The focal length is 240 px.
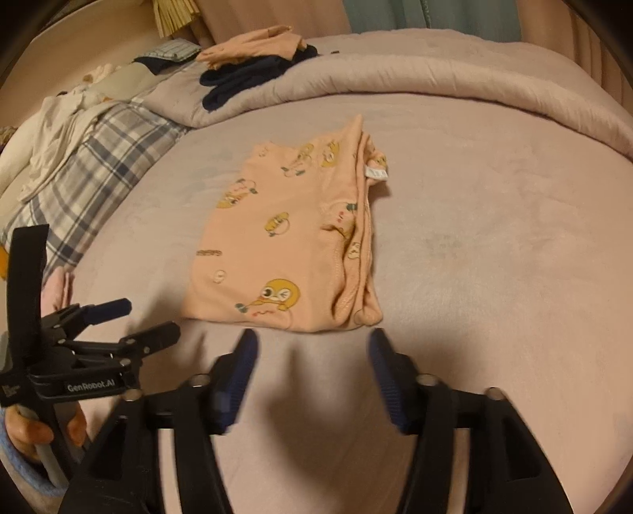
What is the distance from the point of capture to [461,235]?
0.164 meters

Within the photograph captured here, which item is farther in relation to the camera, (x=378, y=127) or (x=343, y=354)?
(x=378, y=127)

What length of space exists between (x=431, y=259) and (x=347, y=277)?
6.6 centimetres

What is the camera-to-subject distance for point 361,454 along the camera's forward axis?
11.2 centimetres

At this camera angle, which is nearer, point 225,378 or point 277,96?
point 225,378

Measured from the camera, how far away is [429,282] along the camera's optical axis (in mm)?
156

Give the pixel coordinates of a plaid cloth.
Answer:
[91,174]

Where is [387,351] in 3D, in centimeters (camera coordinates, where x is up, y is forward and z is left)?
(-2.9, 8.9, -2.6)

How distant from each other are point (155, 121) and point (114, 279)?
1.555 feet

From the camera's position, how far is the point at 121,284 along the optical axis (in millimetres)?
231

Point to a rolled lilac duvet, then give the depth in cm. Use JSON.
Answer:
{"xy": [455, 83], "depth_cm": 24.3}

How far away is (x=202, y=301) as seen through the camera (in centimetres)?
17.9

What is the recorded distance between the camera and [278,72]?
350 mm

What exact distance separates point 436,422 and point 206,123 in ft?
2.078

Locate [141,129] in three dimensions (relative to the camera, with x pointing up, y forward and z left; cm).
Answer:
(35.7, 40.6, 43.4)

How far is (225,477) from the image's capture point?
11.4cm

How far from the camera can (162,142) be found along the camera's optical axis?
454 millimetres

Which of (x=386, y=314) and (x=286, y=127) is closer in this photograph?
(x=386, y=314)

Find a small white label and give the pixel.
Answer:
(377, 173)

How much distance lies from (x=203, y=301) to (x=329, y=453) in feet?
0.461
